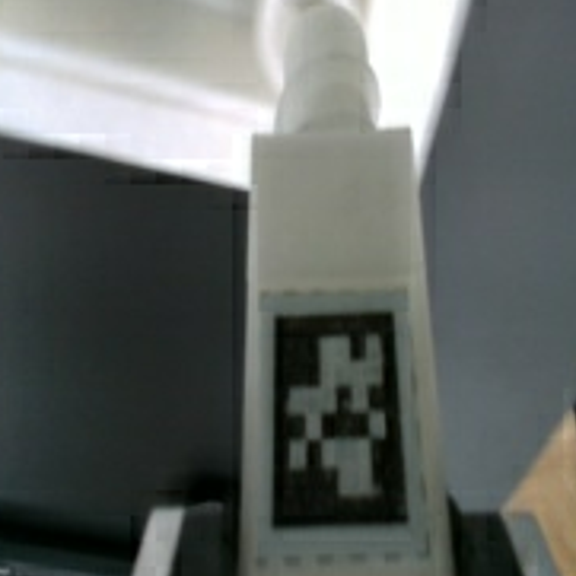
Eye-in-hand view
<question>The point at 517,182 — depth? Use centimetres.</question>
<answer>I'd say 23.7 centimetres.</answer>
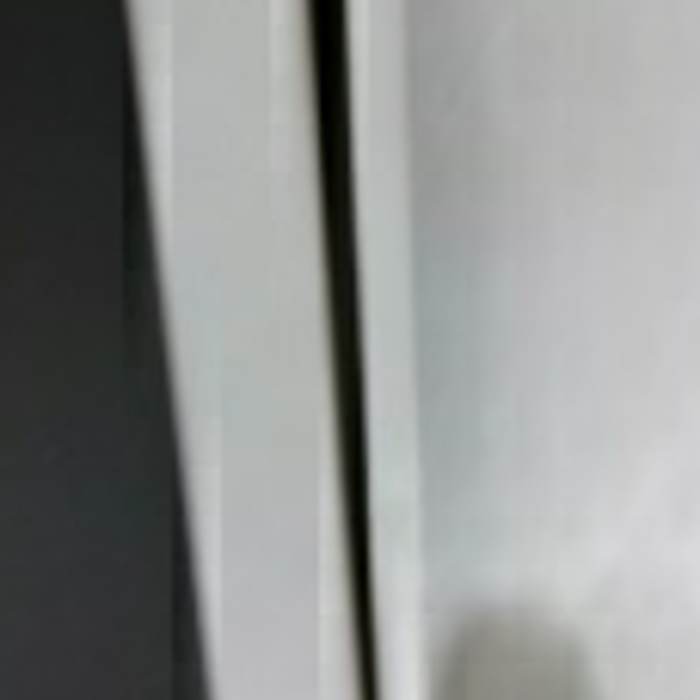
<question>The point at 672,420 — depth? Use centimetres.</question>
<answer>I'd say 16.0 centimetres.</answer>
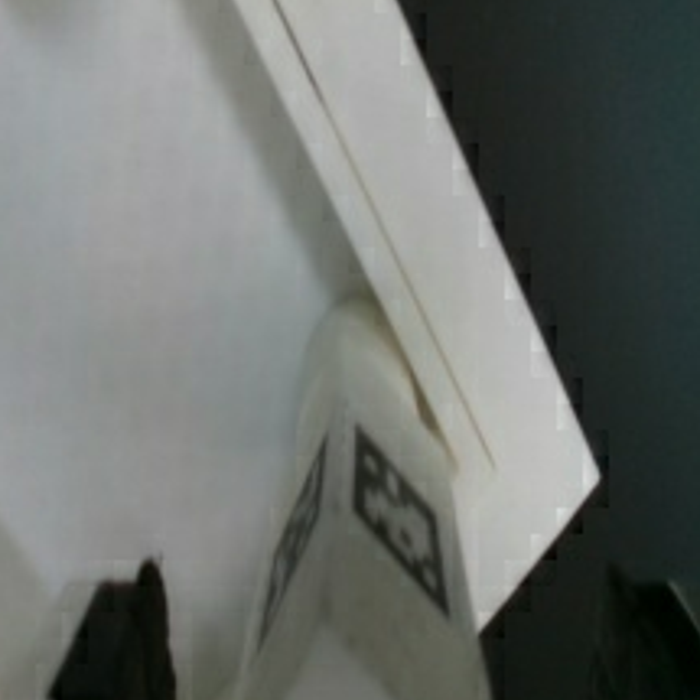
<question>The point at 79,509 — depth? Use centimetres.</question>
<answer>I'd say 16.8 centimetres.</answer>
